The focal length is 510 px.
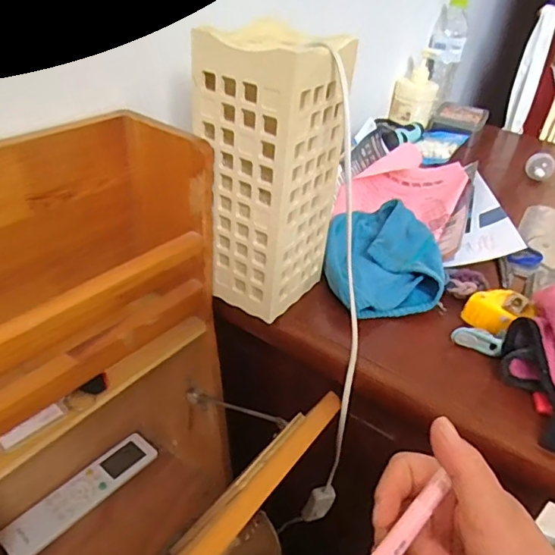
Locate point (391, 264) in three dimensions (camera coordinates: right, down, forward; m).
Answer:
(0.128, -0.015, 0.575)

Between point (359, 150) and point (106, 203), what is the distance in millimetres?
381

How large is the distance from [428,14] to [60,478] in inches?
37.47

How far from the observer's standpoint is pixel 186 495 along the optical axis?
0.65 meters

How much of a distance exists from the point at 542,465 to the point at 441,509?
0.555ft

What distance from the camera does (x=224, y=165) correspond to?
448mm

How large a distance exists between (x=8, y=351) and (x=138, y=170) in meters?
0.21

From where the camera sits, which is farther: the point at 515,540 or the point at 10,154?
the point at 10,154

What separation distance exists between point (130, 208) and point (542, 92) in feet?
3.08

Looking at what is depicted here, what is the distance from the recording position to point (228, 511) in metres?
0.40

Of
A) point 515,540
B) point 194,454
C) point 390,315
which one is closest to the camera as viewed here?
point 515,540

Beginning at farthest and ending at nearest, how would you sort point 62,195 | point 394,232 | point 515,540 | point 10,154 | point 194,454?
point 194,454
point 394,232
point 62,195
point 10,154
point 515,540

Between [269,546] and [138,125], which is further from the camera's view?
[269,546]

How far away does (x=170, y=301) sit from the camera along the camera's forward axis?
0.48m

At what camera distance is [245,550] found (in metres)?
0.59

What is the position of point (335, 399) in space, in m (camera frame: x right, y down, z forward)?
(0.055, 0.115, 0.488)

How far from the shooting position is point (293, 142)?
40.6 cm

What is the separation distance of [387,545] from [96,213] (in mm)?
386

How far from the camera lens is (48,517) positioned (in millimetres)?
595

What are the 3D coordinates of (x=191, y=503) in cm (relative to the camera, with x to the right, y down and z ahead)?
(-10.8, 28.4, 64.7)

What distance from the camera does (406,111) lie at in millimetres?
944

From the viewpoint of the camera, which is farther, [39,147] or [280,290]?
[280,290]

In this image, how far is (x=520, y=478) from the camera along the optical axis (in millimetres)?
428
